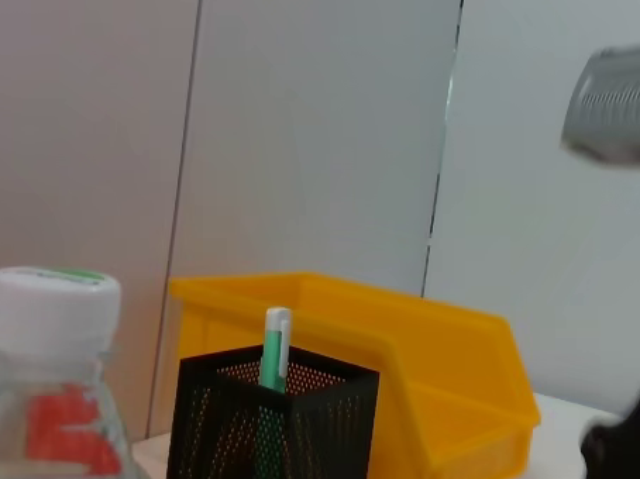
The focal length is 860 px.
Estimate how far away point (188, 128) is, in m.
0.596
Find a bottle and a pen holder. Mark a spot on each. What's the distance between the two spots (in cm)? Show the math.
Bottle: pixel (51, 468), depth ~ 21.7 cm
Pen holder: pixel (268, 459), depth ~ 38.6 cm
Offset across the image ~ 5.6 cm
Depth offset = 38.6 - 21.7 = 16.9 cm
Straight-line distance = sqrt(offset across the image**2 + depth offset**2) = sqrt(5.6**2 + 16.9**2) = 17.8 cm
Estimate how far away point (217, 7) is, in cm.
60.5
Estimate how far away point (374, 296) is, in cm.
63.3
